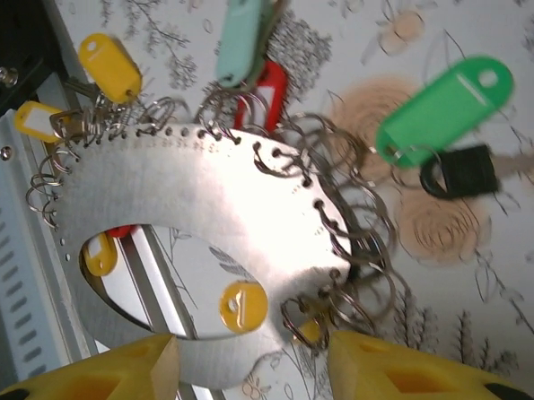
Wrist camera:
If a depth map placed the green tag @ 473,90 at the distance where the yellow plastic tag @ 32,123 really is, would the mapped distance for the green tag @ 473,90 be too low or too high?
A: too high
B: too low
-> A
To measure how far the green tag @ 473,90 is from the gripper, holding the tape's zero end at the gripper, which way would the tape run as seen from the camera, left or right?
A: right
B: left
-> A
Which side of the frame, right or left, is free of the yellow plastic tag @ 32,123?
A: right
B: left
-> A
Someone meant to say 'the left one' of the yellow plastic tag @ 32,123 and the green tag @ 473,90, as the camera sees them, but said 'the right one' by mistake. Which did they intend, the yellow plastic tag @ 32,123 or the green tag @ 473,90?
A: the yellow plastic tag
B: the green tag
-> A
